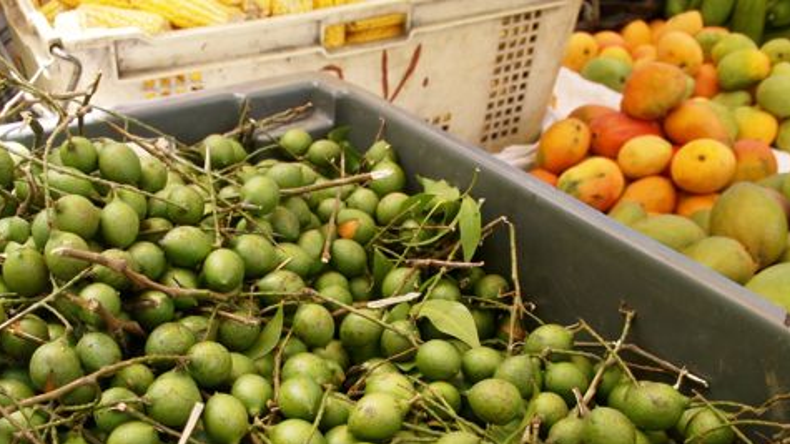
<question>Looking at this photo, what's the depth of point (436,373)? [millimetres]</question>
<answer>About 778 millimetres.</answer>
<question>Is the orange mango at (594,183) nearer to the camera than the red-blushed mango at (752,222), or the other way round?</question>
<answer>The red-blushed mango.</answer>
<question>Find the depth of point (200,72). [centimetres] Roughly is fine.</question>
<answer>About 107 centimetres.</answer>
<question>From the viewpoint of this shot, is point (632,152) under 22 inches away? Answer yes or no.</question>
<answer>No.</answer>
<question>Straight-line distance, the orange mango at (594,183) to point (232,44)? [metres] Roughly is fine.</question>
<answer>About 0.41 metres.</answer>
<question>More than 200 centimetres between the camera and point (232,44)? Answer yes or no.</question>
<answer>No.</answer>
